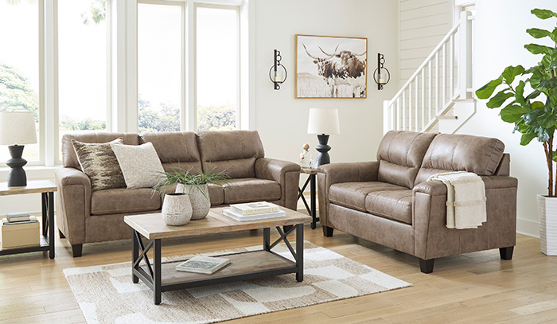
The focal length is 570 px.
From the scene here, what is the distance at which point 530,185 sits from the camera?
16.8ft

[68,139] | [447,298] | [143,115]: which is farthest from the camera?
[143,115]

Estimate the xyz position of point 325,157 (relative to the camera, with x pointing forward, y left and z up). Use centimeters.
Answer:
(568, -47, 5)

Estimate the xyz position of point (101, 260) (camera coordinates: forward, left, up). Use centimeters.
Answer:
(430, 134, -74)

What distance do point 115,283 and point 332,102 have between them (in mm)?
4924

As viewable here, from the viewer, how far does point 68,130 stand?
21.6ft

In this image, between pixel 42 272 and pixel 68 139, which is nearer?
pixel 42 272

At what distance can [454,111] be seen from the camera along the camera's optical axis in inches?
280

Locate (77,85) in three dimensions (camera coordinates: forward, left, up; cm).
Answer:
(663, 233, 89)

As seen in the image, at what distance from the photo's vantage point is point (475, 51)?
5.57m

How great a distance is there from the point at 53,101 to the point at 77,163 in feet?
5.93

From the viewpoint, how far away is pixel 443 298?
3.46 metres

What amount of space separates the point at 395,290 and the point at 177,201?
1474mm

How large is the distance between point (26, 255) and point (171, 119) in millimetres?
3091

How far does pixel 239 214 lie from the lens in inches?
144

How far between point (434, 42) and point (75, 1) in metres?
4.60

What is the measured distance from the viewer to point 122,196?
14.9 feet

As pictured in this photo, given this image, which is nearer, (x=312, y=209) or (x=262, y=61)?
(x=312, y=209)

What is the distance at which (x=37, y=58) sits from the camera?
6355 mm

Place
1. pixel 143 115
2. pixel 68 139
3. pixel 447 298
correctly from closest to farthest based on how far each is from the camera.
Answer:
pixel 447 298, pixel 68 139, pixel 143 115

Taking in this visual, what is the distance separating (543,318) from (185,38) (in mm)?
5411

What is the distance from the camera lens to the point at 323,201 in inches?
200

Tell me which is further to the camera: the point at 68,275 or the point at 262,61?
the point at 262,61
